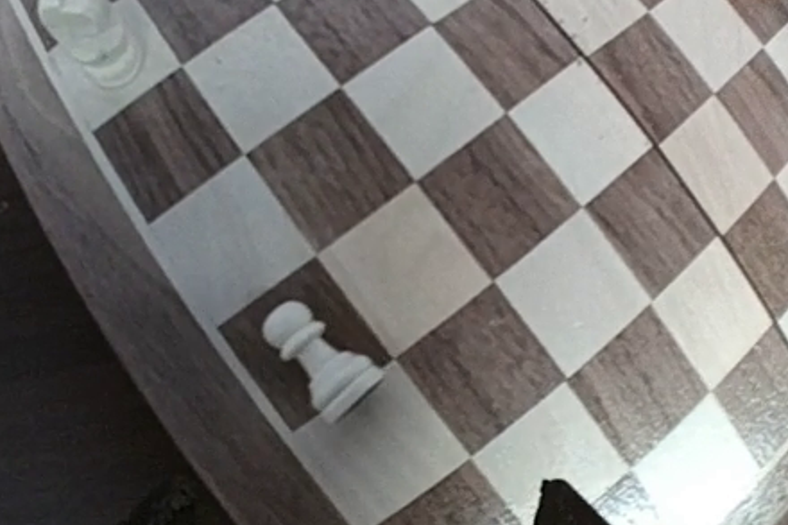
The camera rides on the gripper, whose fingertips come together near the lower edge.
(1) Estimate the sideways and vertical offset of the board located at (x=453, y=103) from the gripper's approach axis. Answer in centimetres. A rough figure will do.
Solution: 2 centimetres right / 5 centimetres up
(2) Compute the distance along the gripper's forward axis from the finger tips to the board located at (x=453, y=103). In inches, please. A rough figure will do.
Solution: Roughly 3 inches
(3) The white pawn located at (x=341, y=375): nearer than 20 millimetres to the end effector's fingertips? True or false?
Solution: False
